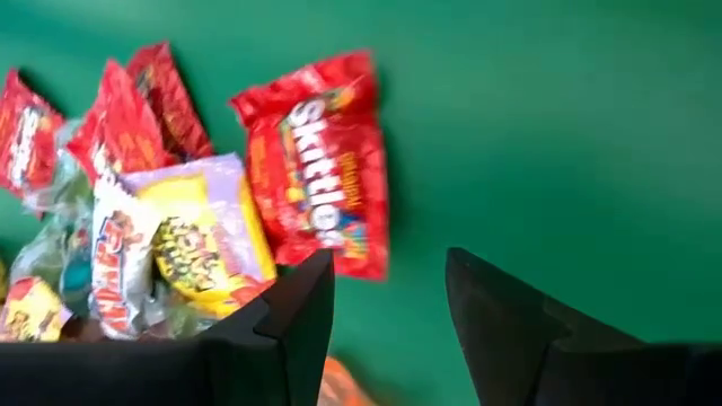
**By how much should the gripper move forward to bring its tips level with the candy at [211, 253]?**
5.6 centimetres

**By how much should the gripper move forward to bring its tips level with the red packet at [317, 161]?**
4.3 centimetres

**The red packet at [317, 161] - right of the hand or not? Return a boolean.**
false

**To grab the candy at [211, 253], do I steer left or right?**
left

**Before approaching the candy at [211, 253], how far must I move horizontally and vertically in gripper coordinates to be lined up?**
8.1 centimetres to the left, 2.5 centimetres down

